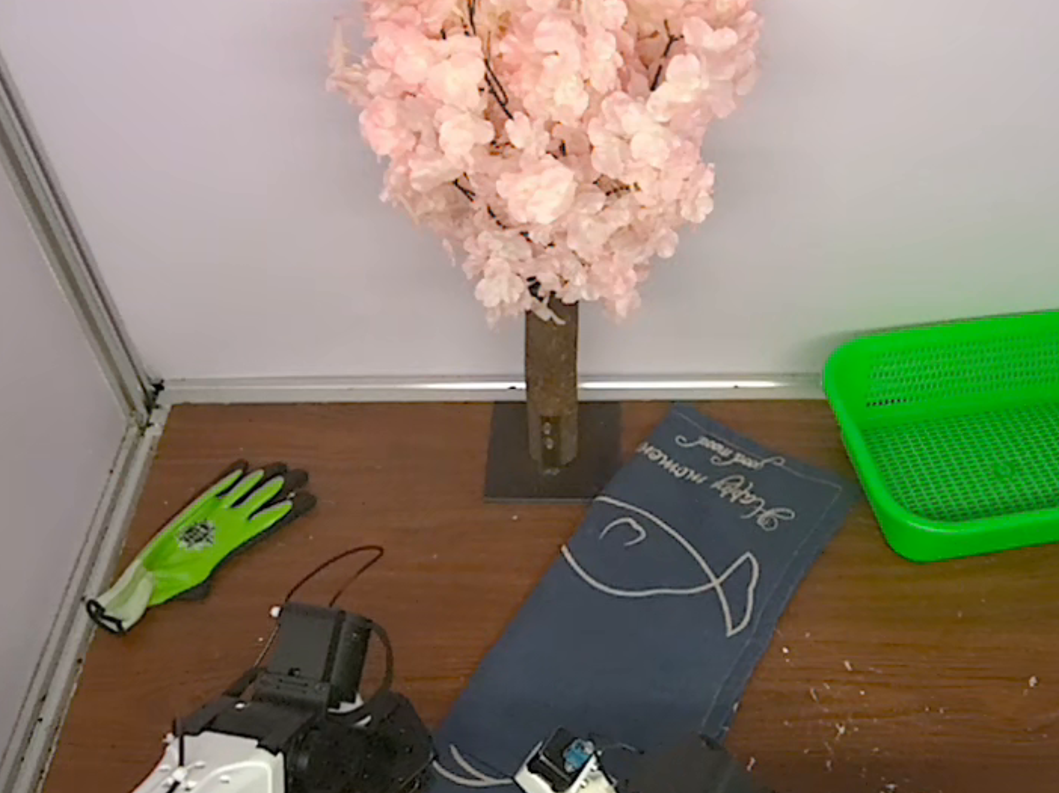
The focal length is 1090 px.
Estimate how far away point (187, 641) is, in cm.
103.8
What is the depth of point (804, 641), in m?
1.027
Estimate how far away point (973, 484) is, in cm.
114.0
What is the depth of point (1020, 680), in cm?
99.9
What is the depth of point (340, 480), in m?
1.152
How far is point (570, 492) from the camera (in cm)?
114.4
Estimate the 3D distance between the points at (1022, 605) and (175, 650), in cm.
81.3
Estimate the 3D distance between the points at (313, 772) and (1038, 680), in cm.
66.9
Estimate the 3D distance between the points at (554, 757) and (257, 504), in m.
0.526
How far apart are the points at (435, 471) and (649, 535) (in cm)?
24.2
